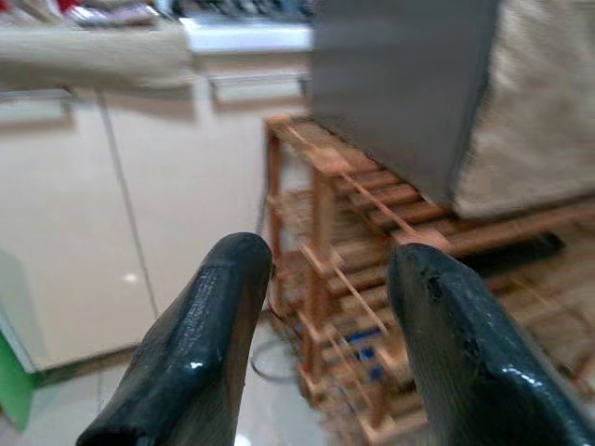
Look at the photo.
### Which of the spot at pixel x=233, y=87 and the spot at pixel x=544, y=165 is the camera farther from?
The spot at pixel x=233, y=87

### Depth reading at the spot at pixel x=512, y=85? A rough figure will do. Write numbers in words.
Three hundred forty-two millimetres

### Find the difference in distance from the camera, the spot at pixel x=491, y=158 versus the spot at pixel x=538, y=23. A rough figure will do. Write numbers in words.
Sixty-three millimetres

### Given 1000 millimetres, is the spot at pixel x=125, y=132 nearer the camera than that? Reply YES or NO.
YES

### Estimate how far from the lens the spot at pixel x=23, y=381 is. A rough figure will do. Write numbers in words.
Eight hundred fifty-nine millimetres

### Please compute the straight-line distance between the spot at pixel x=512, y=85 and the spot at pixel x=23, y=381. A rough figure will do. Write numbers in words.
One thousand eighty-eight millimetres

